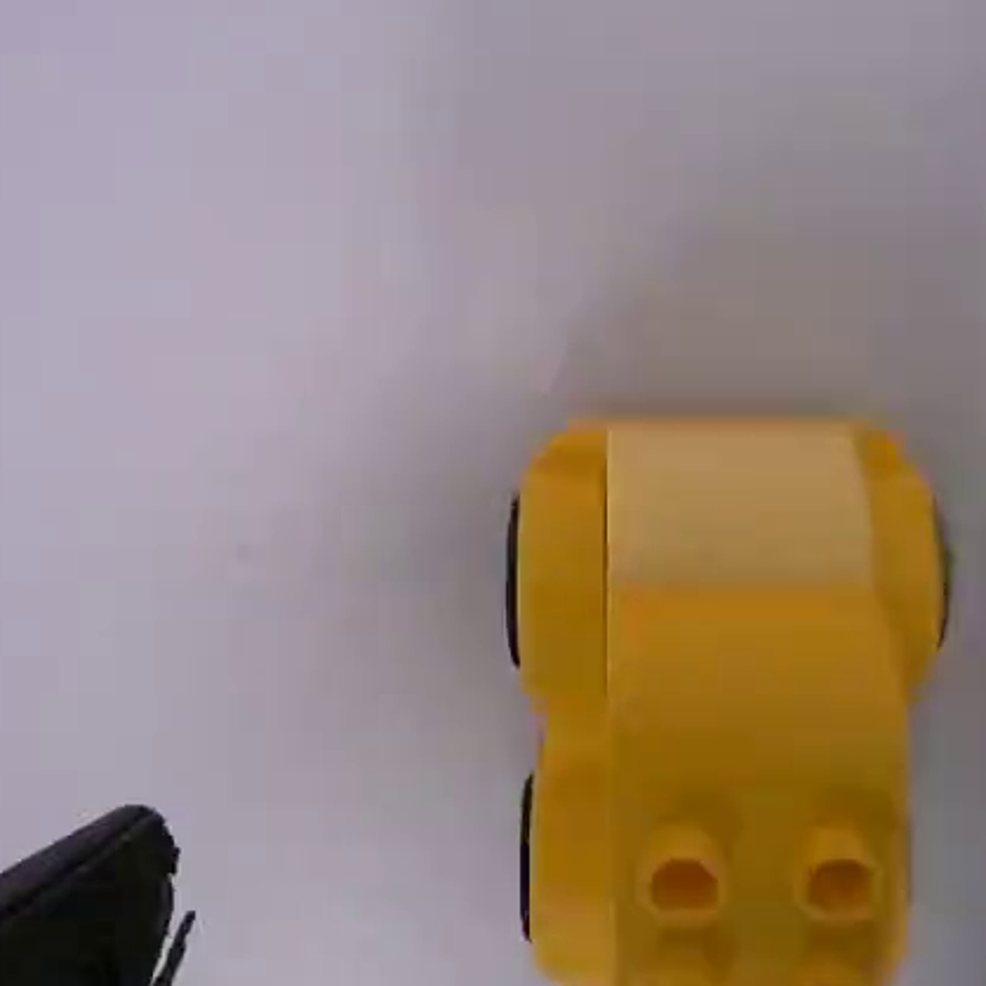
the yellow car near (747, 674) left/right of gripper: right
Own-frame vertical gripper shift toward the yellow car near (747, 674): up
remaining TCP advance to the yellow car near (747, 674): 0.9 cm
